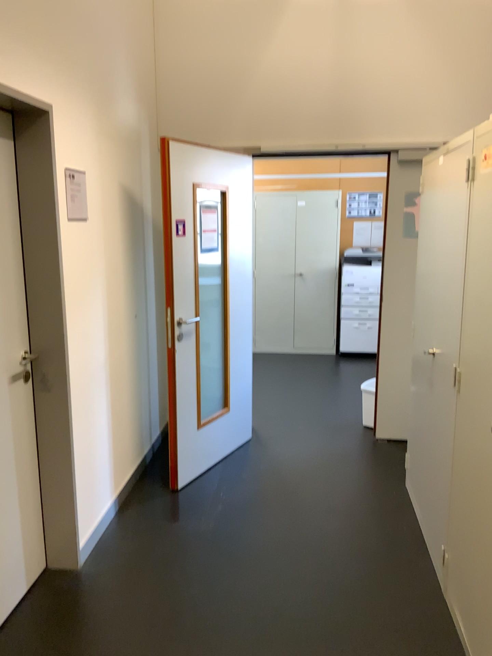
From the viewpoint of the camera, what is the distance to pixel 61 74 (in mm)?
2244

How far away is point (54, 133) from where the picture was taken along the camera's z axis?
2.17 meters

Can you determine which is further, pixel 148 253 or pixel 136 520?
pixel 148 253

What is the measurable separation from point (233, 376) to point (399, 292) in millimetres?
1286

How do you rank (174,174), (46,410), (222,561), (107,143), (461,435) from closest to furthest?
1. (461,435)
2. (46,410)
3. (222,561)
4. (107,143)
5. (174,174)

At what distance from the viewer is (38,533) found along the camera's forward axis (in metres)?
2.46

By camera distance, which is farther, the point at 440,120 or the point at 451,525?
the point at 440,120

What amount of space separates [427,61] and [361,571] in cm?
305

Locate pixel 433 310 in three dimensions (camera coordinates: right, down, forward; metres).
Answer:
(0.83, -0.05, 2.39)

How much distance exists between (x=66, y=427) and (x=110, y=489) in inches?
30.5

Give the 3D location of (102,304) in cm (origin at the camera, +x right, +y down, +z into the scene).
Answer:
(-72, -8, 277)

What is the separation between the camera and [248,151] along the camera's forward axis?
3.64 meters

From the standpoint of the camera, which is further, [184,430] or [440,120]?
[440,120]

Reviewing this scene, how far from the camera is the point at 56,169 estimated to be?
220cm

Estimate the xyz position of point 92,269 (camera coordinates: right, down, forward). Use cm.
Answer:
(-74, -25, 263)

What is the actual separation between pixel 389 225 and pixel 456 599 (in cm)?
243

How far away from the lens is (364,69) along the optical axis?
3.54 meters

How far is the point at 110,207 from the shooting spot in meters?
2.86

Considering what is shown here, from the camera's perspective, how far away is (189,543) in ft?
8.87

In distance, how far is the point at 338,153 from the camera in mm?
3635

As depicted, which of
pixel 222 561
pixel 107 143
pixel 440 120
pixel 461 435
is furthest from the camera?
pixel 440 120

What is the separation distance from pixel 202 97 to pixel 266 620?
312 centimetres

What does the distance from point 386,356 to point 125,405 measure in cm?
176
